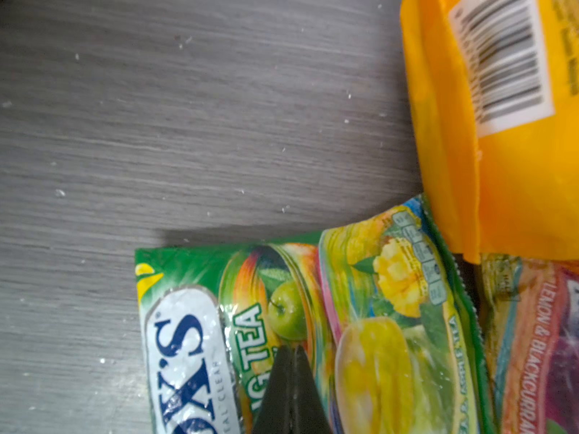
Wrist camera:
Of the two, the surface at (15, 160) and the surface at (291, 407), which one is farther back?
The surface at (15, 160)
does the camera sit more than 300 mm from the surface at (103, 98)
No
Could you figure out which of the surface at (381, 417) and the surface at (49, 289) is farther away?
The surface at (49, 289)
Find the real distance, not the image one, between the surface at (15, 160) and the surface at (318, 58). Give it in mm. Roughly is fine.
169 mm
